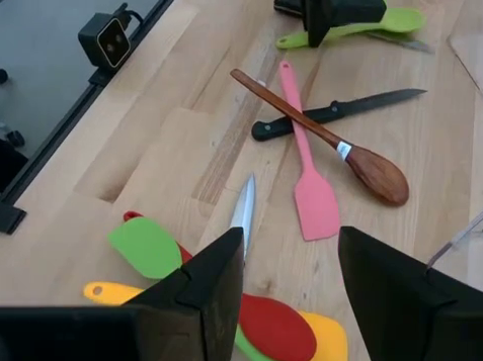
1. Along the gripper's pointing direction, how far is the fingertip plane from the pink spatula at (308,173) in m? Number only.
0.214
2. my fingertips and the brown spoon at (323,131): how far apart in m? Number only.
0.238
3. Give the lateral move that would center the gripper on the pink spatula at (308,173). [m] Number only. Positive means right.
0.039
